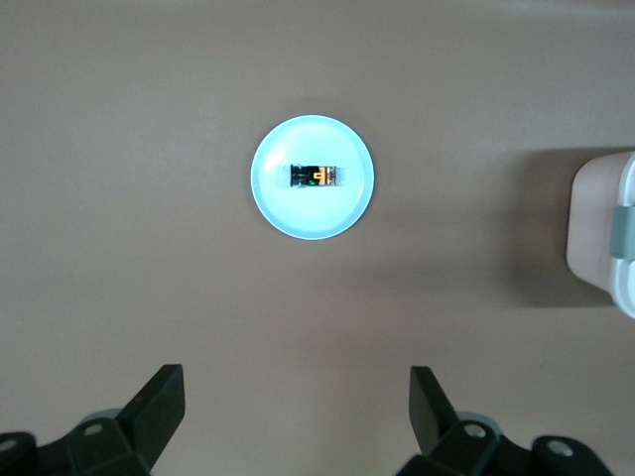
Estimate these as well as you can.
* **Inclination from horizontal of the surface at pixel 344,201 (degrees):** 3
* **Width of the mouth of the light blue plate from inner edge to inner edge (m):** 0.171
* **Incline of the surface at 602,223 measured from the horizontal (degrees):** 80
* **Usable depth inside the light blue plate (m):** 0.010
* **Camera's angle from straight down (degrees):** 8
